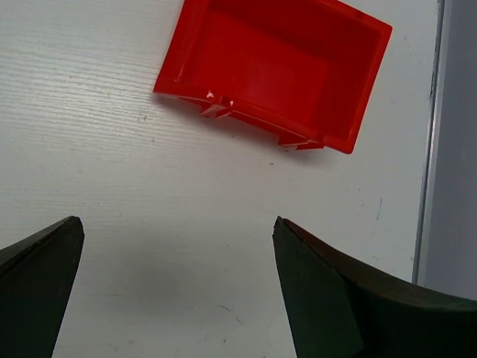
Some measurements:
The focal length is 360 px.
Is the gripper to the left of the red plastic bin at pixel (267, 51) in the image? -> Yes.
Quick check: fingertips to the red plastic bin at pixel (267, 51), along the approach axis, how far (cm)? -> About 26.2 centimeters along the axis.
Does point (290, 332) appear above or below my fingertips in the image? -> Point (290, 332) appears below the fingertips in the image.
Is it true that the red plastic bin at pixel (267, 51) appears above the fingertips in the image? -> Yes.
